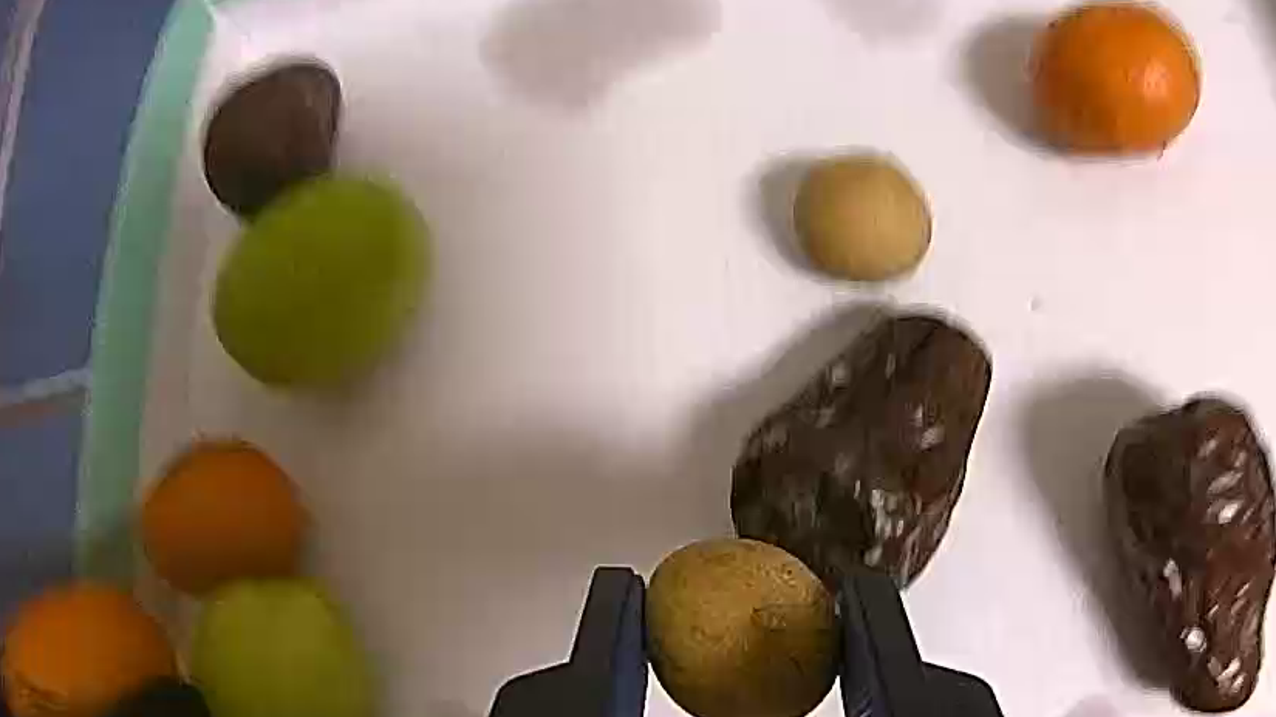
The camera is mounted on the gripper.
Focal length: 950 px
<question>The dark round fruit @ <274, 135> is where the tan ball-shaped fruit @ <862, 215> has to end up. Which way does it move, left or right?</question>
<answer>Left</answer>
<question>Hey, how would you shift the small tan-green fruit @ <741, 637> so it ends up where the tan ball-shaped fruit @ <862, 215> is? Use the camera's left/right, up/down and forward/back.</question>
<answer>2.2cm to the right / 5.9cm up / 5.8cm forward</answer>
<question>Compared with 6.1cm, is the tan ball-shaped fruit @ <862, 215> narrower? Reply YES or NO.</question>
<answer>YES</answer>
